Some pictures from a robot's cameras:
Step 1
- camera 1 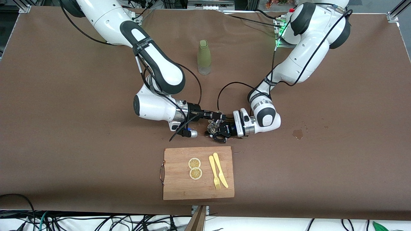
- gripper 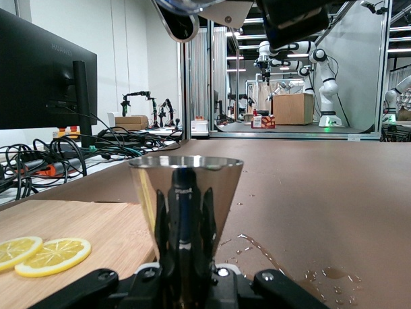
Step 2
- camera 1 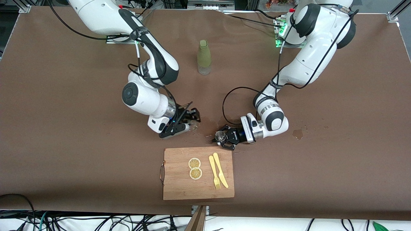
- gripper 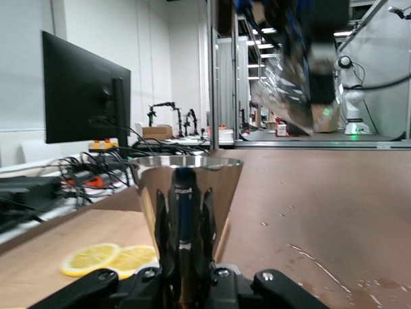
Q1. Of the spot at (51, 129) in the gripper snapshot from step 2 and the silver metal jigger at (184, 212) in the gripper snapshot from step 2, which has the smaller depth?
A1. silver metal jigger at (184, 212) in the gripper snapshot from step 2

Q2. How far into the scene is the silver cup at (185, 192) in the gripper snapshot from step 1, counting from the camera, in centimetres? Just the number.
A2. 9.5

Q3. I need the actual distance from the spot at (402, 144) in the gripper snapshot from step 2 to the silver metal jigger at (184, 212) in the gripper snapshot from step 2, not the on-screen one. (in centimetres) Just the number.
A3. 199.3

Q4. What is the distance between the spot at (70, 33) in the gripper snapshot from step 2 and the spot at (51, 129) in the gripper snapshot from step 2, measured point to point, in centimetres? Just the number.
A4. 251.3

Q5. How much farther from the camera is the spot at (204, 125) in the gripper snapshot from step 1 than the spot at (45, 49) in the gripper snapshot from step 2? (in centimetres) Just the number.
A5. 131.5

